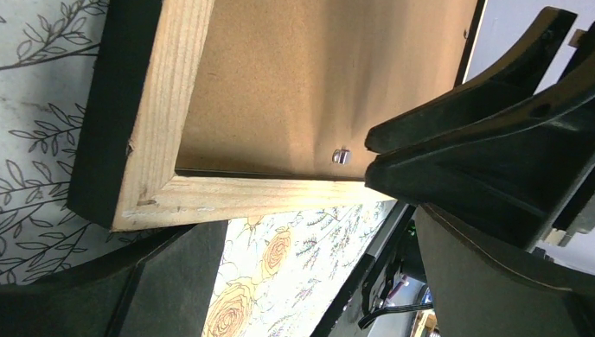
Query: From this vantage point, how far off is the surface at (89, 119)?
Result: 98 millimeters
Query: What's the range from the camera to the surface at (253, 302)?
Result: 200 millimeters
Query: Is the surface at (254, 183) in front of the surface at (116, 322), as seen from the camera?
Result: no
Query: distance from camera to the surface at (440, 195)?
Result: 166 millimeters
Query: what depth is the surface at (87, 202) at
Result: 98 millimeters
